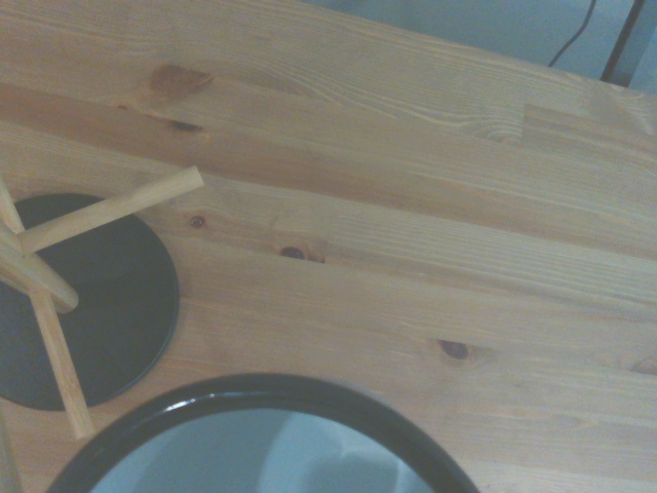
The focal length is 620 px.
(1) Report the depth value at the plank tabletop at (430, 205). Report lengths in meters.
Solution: The camera is 0.540 m from the plank tabletop at (430, 205).
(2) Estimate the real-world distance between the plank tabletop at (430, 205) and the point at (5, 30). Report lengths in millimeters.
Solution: That's roughly 369 mm.
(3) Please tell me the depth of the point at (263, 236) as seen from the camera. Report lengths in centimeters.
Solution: 50.2 cm, roughly.
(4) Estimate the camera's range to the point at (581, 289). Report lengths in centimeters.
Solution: Depth: 55.8 cm.
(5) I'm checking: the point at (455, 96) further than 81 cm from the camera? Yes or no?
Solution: no
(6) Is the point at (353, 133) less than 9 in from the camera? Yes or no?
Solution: no
